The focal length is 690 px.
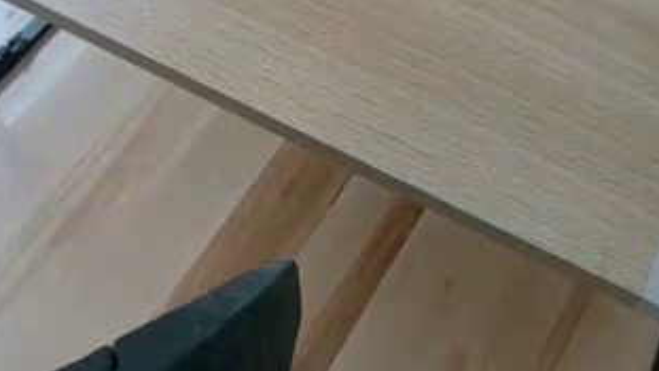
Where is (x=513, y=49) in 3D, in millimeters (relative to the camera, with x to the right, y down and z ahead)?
(64, -47, 231)

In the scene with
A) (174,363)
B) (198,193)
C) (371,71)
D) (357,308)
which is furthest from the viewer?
(198,193)

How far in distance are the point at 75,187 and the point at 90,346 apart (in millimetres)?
86

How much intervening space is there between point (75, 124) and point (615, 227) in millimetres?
307

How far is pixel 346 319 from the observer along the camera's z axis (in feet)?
1.117

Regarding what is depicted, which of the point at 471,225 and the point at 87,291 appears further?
the point at 87,291

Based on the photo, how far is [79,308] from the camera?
1.174ft

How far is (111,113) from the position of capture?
407mm

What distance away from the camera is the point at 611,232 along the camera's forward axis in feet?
0.653

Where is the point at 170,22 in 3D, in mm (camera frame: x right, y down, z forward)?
(-52, -56, 249)

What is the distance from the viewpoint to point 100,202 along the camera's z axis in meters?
0.382

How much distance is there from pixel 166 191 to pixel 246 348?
0.304 meters

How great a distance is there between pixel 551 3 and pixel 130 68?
263 millimetres

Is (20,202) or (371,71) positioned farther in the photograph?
(20,202)

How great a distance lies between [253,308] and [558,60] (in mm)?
174

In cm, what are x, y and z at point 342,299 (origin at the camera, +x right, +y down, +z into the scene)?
(0.8, 5.7, 34.5)

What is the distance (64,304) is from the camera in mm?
360

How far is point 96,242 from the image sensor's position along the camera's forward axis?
37.3 cm

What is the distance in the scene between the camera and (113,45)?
250mm

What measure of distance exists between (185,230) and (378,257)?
9.9 cm

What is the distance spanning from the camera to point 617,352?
31.7 cm

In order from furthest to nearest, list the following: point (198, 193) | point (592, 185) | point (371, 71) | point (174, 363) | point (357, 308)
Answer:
point (198, 193) > point (357, 308) > point (371, 71) > point (592, 185) > point (174, 363)
